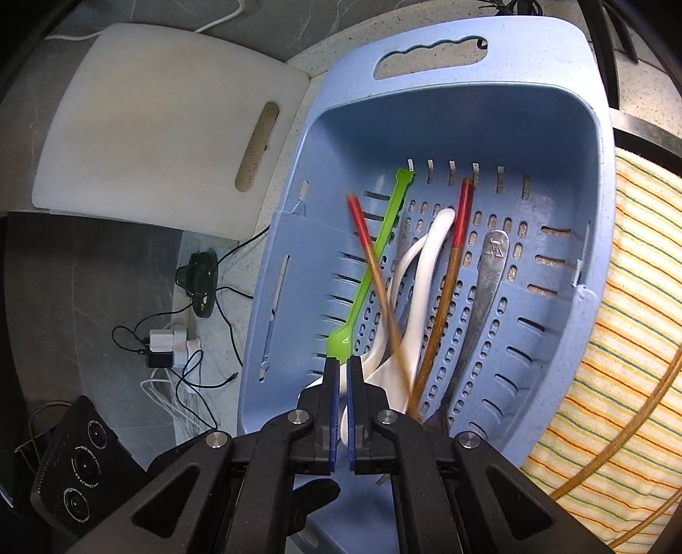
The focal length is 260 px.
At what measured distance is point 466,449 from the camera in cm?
6.0

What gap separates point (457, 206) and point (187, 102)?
1.114 ft

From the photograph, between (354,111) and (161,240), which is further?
(161,240)

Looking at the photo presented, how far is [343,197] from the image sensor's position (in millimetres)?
194

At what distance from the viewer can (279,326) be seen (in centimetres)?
19.6

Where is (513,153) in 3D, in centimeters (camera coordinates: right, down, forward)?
(9.7, -8.1, 11.0)

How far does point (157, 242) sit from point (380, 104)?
0.577m

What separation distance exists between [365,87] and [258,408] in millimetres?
254

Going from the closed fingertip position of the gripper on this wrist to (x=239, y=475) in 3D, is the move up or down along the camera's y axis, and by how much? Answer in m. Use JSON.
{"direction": "down", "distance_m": 0.017}

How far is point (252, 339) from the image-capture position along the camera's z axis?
0.610 ft

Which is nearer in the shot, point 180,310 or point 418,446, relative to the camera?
point 418,446

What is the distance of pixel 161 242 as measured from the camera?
494 millimetres

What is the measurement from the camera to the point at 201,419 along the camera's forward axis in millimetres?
505

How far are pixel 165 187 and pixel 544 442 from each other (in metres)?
0.423

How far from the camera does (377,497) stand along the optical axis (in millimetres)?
159

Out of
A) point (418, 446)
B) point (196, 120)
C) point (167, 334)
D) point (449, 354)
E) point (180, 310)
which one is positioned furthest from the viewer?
point (180, 310)

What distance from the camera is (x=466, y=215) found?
0.491 ft

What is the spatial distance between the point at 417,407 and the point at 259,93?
41.4cm

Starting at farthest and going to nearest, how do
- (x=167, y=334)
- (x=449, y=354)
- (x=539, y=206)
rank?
1. (x=167, y=334)
2. (x=449, y=354)
3. (x=539, y=206)

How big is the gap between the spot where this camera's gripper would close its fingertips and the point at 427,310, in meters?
0.074

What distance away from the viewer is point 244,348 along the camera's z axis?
0.362 meters

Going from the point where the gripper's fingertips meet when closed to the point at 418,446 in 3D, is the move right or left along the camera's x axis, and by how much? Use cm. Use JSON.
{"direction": "right", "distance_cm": 2.1}

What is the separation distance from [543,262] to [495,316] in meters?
0.044

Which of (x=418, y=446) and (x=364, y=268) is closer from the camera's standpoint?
(x=418, y=446)

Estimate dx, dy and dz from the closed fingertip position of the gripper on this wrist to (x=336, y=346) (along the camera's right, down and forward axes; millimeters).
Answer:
(-7, 6, 90)

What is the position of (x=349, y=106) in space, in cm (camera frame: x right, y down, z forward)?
(0.4, -11.7, 13.3)

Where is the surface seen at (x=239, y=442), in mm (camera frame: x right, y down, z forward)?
(-32, 46, 68)
